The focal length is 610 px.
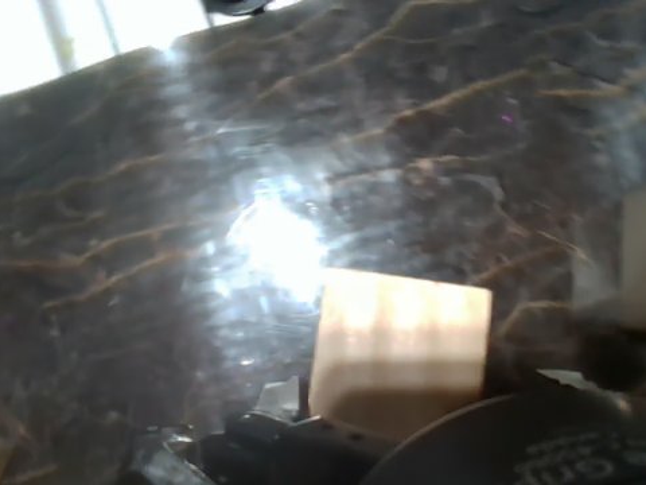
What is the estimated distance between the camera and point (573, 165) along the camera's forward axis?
0.280 m

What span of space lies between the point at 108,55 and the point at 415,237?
16.6 cm

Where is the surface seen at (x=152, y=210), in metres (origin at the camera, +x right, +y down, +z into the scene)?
(-0.077, -0.014, 0.275)

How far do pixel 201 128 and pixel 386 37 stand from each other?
3.79 inches

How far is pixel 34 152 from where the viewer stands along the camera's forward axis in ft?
0.909

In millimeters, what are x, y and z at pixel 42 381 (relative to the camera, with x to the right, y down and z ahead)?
(-123, 61, 265)

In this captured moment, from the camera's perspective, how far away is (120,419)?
263 millimetres

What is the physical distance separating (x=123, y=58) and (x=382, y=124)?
0.125m

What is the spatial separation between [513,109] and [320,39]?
0.310 ft

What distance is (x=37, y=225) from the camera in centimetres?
27.3

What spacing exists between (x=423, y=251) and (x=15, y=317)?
0.603ft

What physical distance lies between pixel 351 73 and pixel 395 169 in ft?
0.162

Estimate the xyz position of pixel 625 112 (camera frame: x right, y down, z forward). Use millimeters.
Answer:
(137, -59, 283)

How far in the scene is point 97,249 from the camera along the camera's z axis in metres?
0.272

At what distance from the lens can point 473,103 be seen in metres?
0.283

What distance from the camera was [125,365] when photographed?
266 millimetres

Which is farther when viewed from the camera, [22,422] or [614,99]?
[614,99]

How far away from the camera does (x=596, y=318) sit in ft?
0.891

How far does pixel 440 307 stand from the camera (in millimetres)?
213

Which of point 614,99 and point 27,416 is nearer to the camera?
point 27,416
